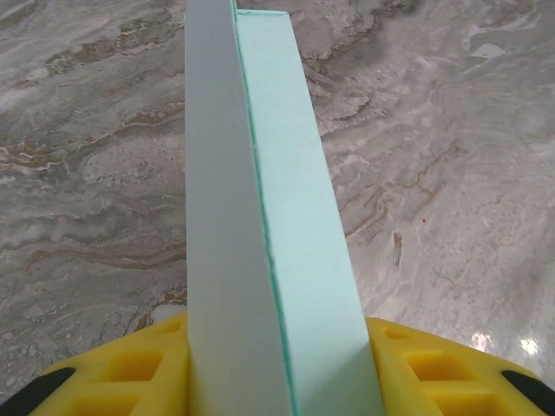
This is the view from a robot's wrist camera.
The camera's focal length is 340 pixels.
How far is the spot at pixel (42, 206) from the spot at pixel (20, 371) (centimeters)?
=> Best guess: 10.0 centimeters.
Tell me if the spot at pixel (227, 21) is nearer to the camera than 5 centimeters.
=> no
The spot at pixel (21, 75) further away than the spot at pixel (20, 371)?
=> yes
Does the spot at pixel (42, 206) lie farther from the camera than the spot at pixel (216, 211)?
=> yes
